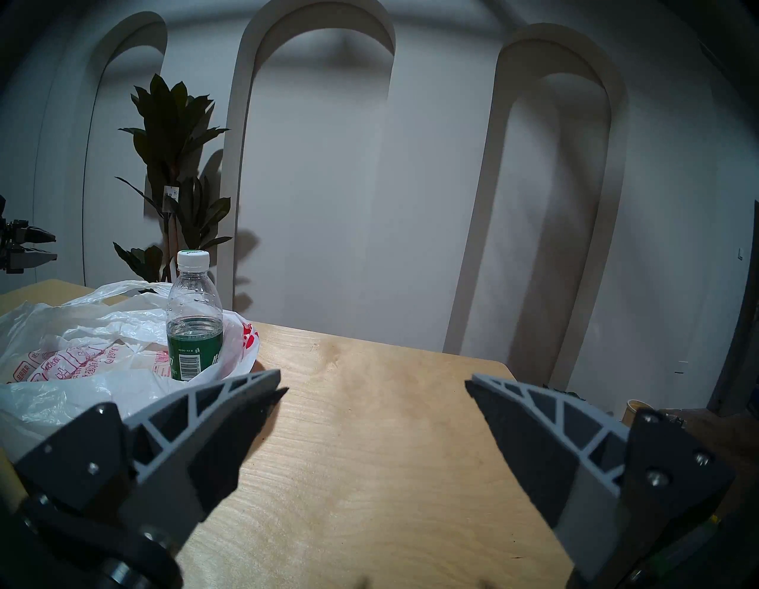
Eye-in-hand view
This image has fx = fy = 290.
| the bottle span across | 2.3 inches |
| viewer distance to the bottle | 11.4 inches |
